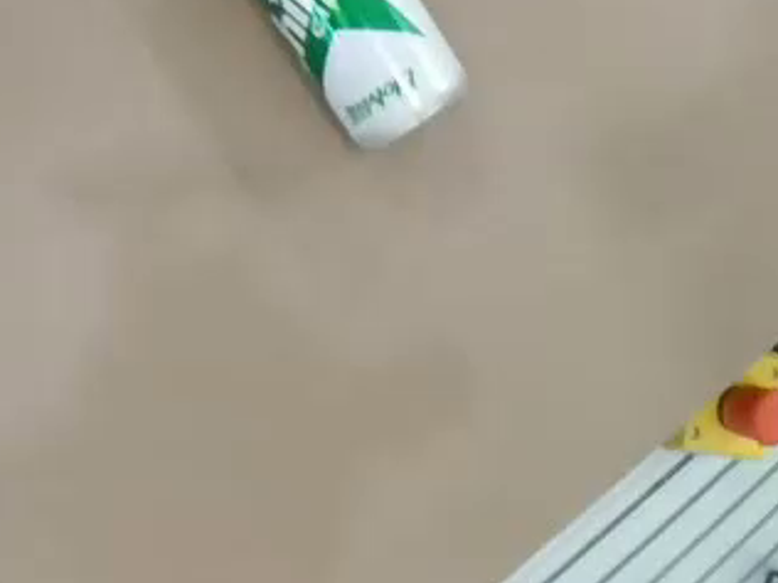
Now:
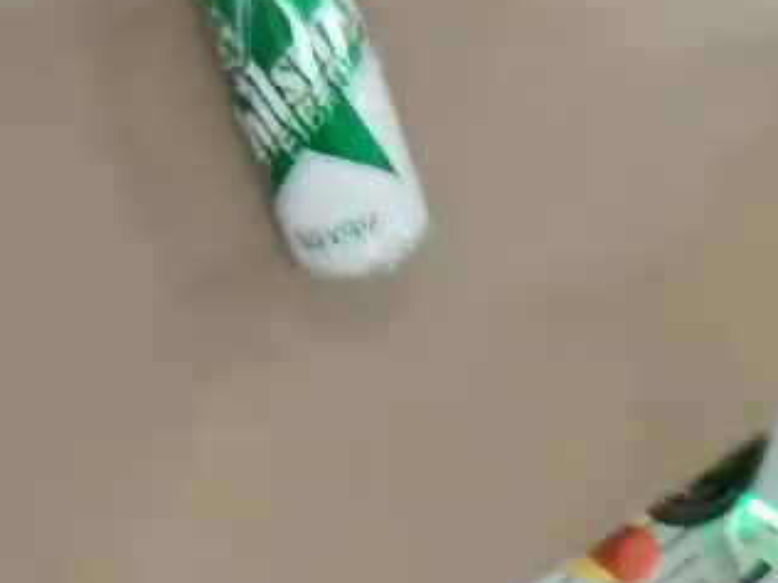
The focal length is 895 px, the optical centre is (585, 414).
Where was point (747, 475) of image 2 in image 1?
out of view
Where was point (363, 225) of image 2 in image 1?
[401, 83]
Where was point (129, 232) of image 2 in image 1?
[203, 150]
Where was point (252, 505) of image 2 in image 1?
[365, 385]
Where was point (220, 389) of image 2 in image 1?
[314, 278]
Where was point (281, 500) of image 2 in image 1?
[393, 377]
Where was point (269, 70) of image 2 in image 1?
out of view
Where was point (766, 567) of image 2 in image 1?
out of view
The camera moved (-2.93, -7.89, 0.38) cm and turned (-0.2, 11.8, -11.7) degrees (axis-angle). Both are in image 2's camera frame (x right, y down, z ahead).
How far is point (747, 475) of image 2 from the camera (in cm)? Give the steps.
In image 1: out of view, so can't triangulate
Depth ≈ 70.9 cm
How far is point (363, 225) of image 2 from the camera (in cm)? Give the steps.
In image 1: (401, 83)
Lens distortion: too large to triangulate
Depth ≈ 29.4 cm
